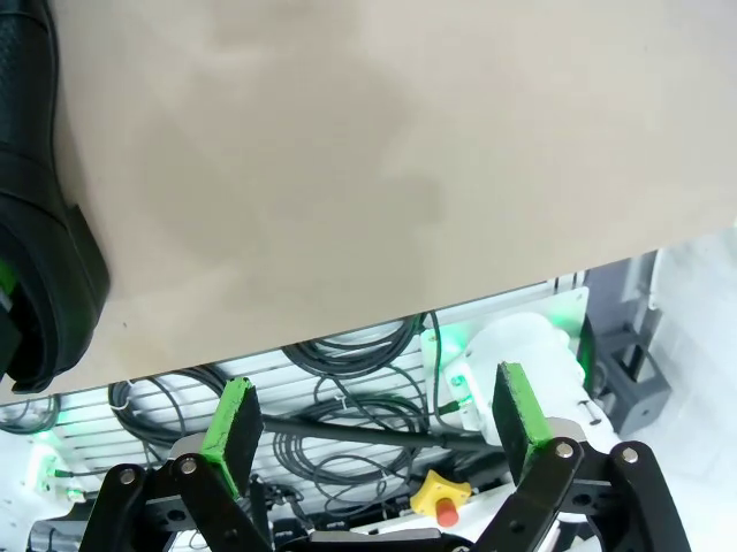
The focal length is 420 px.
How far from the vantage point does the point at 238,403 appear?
4.57 inches

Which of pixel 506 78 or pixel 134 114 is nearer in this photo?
pixel 134 114

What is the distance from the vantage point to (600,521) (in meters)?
0.084

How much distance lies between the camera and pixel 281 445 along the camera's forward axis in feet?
1.932

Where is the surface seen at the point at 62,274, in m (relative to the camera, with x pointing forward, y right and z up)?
(0.178, -0.162, 0.008)

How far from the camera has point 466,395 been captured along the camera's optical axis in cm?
53.0

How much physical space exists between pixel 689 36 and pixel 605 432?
15.10 inches

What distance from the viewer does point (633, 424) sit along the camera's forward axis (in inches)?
62.85

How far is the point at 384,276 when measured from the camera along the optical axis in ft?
0.937

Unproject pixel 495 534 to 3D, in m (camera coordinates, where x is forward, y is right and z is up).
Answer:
(0.067, 0.024, -0.047)

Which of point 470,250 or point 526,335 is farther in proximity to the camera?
point 526,335

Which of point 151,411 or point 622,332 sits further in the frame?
point 622,332

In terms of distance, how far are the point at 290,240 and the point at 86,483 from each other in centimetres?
63.4

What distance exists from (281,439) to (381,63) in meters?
0.530

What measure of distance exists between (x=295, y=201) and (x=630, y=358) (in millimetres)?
1937

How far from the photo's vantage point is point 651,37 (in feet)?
0.696

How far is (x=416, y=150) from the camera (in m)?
0.240
